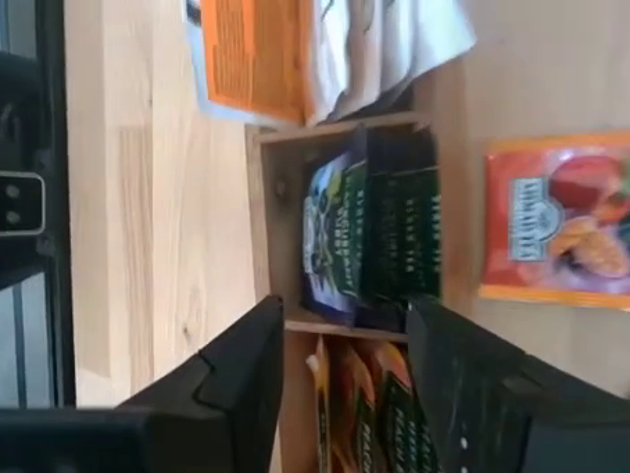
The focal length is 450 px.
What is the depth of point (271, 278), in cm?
18.6
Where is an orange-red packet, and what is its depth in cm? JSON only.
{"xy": [609, 217], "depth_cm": 16.2}
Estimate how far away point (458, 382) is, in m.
0.08
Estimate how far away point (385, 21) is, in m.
0.13
